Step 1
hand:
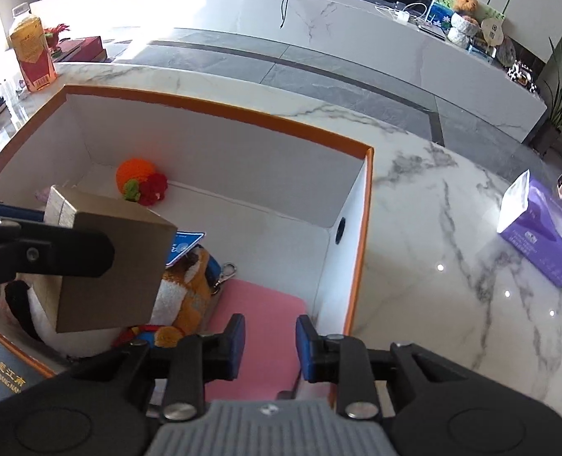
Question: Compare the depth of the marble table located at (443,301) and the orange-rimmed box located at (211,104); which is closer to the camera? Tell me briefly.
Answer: It looks like the orange-rimmed box is nearer.

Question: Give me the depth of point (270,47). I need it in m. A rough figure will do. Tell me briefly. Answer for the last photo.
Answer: 1.37 meters from the camera.

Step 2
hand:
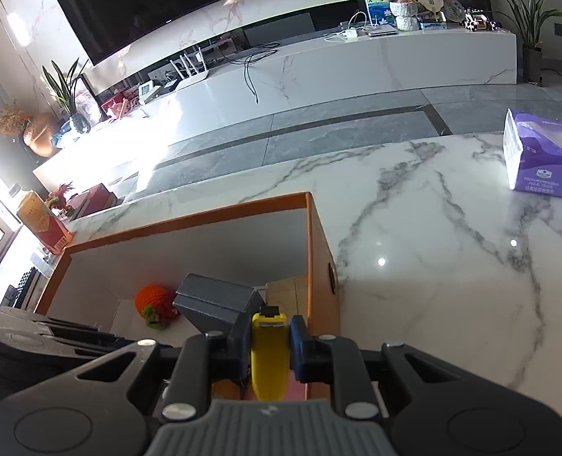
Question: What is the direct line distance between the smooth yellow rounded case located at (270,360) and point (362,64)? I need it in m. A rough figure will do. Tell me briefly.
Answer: Best guess: 1.56 meters.

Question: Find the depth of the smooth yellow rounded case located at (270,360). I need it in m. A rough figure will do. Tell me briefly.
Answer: Roughly 0.12 meters.

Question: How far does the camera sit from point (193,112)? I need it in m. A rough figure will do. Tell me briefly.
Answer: Approximately 1.62 meters.

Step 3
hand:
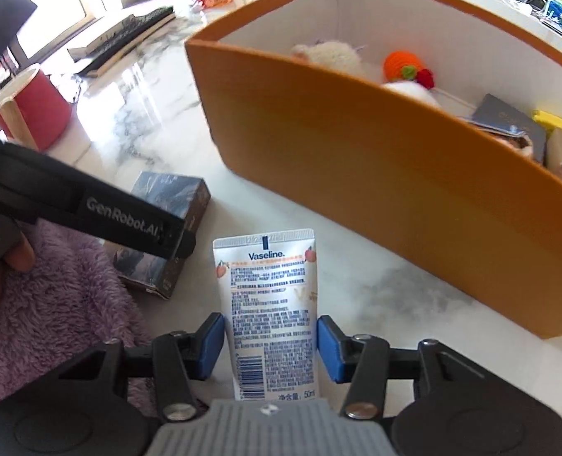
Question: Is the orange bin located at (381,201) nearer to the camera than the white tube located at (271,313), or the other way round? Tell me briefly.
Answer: The white tube.

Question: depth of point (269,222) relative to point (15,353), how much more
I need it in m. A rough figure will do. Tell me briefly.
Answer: Around 0.13 meters, I think.

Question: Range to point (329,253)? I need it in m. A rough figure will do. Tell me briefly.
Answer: Depth: 0.20 meters.

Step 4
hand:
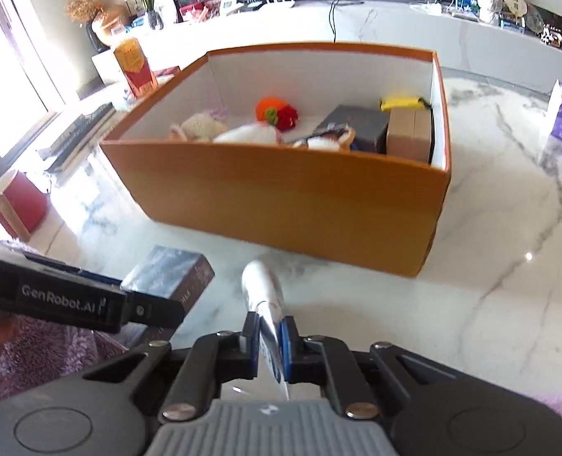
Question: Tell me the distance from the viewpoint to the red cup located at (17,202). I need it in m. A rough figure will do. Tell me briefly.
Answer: Estimated at 0.34 meters.

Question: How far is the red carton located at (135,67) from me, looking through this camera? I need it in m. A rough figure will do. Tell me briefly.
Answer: Somewhere near 0.56 meters.

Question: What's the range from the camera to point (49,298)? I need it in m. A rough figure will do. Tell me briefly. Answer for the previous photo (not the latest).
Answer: That's 0.11 meters.

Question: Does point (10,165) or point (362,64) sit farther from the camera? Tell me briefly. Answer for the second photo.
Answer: Point (10,165) sits farther back.

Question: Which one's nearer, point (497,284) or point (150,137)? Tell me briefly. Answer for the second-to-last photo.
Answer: Point (497,284).

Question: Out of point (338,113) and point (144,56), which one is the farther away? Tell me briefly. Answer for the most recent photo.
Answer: It would be point (144,56).

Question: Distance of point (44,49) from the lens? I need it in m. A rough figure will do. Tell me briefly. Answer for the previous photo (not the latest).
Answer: About 1.55 meters from the camera.

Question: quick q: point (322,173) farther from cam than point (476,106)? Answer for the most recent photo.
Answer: no

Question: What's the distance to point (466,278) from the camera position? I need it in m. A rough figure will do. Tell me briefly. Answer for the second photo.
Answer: 0.26 meters or so.

